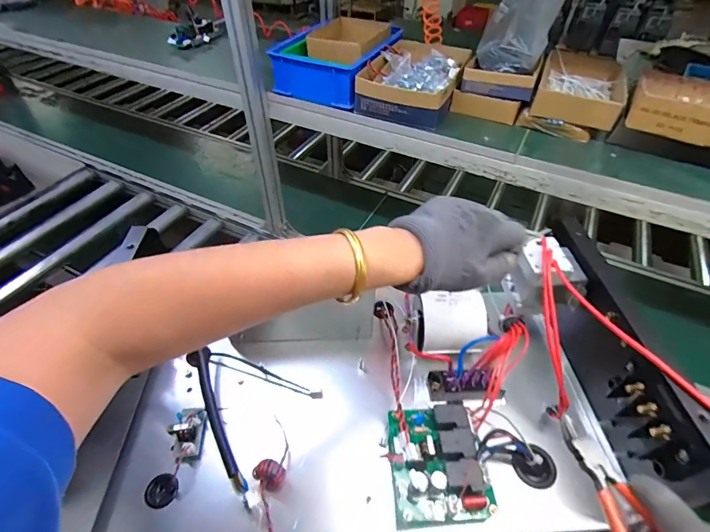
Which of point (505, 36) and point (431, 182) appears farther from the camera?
point (431, 182)

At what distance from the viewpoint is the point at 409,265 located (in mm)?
296

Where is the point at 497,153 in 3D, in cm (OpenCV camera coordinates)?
(26.1, -20.5, 69.4)

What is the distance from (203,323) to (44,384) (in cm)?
8.7

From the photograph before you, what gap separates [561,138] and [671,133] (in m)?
0.162

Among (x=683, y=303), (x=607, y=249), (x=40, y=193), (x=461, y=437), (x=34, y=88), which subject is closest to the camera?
(x=461, y=437)

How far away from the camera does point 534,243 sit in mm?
428

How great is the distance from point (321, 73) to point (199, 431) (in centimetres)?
67.3

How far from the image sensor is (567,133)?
0.707 meters

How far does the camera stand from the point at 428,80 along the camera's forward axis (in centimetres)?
75.7

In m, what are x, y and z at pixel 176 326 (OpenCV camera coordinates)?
(-0.117, 0.039, 0.249)

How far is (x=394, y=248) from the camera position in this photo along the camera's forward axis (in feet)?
0.985

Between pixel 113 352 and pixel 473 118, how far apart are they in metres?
0.762

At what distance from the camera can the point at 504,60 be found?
747mm

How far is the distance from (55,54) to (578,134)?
1.985 meters

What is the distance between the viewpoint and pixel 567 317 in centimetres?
43.9

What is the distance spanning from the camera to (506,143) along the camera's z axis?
27.51 inches

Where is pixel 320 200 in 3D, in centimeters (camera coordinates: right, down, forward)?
(-14.5, -27.8, 160.9)

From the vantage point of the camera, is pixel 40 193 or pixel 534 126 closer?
pixel 534 126

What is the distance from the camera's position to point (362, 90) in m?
0.747

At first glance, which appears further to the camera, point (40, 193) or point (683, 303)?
point (40, 193)

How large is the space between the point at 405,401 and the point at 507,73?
0.638 meters

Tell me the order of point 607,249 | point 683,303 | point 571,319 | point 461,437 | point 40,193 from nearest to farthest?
point 461,437
point 571,319
point 683,303
point 40,193
point 607,249
